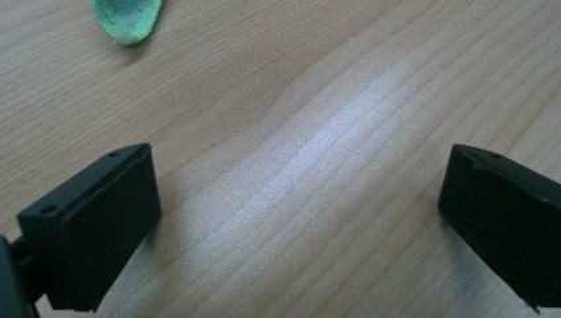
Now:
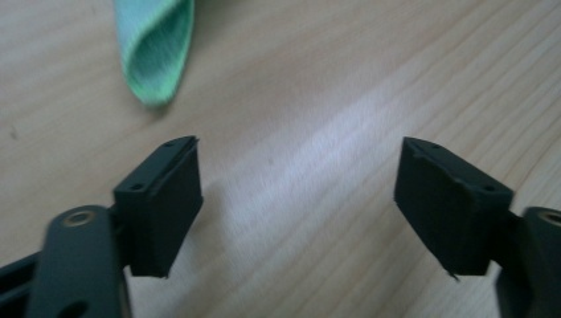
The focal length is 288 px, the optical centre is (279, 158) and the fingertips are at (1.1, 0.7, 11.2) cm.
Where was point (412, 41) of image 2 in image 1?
out of view
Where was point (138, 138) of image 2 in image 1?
[110, 80]
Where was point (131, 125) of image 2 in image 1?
[104, 64]
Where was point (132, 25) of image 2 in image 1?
out of view
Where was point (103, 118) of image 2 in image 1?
[74, 58]
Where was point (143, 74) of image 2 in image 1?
[116, 11]
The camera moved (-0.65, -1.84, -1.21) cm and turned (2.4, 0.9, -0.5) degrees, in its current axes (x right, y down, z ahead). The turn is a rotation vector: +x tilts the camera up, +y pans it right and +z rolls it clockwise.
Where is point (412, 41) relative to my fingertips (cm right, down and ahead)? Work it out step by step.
Match in image 1: out of view, so can't triangulate
Depth by eye ~ 15.3 cm
Right of the camera ~ 7.2 cm
Down from the camera ~ -6.3 cm
From the fingertips = (right, down, depth) - fingertips = (7.2, -6.3, 15.3) - (1.1, 0.7, 11.2) = (6.1, -7.0, 4.1) cm
If I closed now, would that point be between the fingertips? no
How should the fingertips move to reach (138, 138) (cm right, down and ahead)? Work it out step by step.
Match in image 1: (110, 80)
Lens distortion: small
Corrected for the turn = (110, 80) rotated by (-2.4, -0.9, 0.5) degrees = (106, 91)
Disparity in y = 91 - 138 = -47 px
Pixels from centre = 91 - 158 = -67 px
Depth = (focal length * move down - pixels from centre * move ahead) / disparity = (288 * (-1.84) - (-67) * (-1.21)) / (-47) = (-529.92 - 81.07) / (-47) = -610.99 / (-47) = 13.0 cm
Right of the camera = (x - centre x) * depth / focal length = (138 - 279) * 13.0 / 288 = -6.4 cm
Down from the camera = (y - centre y) * depth / focal length = (138 - 158) * 13.0 / 288 = -0.9 cm
From the fingertips = (right, down, depth) - fingertips = (-6.4, -0.9, 13.0) - (1.1, 0.7, 11.2) = (-7.5, -1.6, 1.8) cm
If I closed now, would that point be between the fingertips? no
